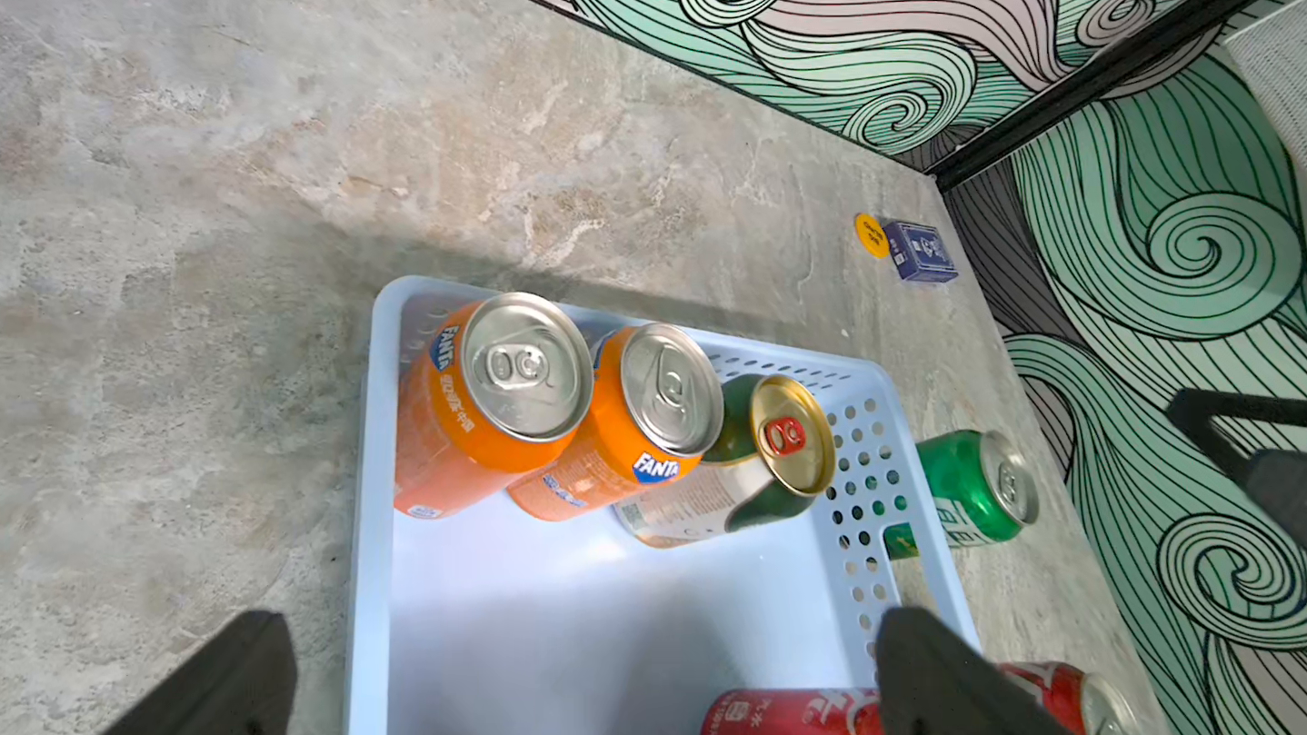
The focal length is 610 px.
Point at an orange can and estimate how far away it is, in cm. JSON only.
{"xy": [644, 435], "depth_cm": 24.0}
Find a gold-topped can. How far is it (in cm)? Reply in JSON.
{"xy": [766, 470], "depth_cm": 26.8}
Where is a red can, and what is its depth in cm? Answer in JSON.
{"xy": [821, 723], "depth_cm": 26.1}
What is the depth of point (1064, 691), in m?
0.327
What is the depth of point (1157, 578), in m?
0.640
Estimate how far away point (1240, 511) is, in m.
0.597
